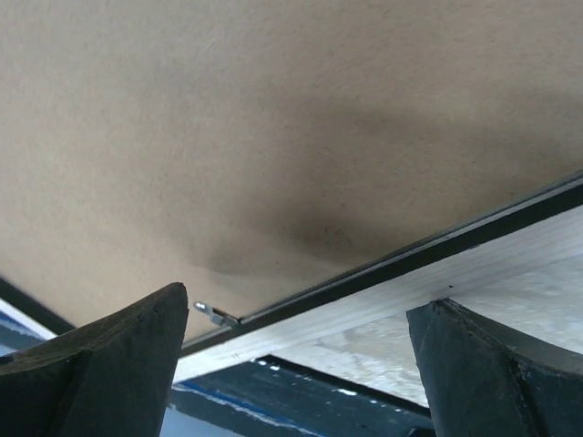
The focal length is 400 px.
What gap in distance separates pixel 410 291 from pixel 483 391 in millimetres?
57

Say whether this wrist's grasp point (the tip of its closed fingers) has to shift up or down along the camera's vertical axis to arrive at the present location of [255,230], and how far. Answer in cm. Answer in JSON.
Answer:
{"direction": "up", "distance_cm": 2.4}

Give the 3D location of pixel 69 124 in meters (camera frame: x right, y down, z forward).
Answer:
(-0.081, -0.034, 0.146)

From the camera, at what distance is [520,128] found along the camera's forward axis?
100 mm

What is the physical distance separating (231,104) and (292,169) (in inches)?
1.09

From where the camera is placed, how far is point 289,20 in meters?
0.100

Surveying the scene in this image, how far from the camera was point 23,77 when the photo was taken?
0.138m

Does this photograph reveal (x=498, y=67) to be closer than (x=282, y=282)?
Yes

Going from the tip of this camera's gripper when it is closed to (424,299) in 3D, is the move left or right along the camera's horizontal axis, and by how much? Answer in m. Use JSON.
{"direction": "right", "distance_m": 0.045}

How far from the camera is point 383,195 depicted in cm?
12.5

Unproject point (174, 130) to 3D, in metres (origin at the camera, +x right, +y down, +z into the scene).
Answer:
(-0.039, -0.029, 0.133)

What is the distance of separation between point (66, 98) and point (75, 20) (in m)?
0.030

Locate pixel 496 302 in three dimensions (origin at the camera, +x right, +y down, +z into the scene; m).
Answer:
(0.074, 0.031, 0.141)

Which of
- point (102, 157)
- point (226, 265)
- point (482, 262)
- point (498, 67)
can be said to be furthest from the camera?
point (226, 265)

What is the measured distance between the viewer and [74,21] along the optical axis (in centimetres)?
11.8

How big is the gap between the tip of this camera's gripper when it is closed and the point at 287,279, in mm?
19

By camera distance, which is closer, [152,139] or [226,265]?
[152,139]

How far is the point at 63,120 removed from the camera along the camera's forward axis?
14.5 cm

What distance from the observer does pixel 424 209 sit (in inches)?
4.89

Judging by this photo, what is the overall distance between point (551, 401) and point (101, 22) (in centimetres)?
14.1

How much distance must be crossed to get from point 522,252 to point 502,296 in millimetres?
28

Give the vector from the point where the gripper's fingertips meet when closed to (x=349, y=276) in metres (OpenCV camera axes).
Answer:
(0.021, -0.006, 0.005)

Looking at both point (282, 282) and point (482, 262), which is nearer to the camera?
point (482, 262)

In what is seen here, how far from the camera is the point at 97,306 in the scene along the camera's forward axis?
23.1cm

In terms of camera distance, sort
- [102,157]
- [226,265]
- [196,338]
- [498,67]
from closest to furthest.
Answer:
[498,67] → [102,157] → [226,265] → [196,338]

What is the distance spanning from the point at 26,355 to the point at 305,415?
0.205m

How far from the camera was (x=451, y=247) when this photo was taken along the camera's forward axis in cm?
12.6
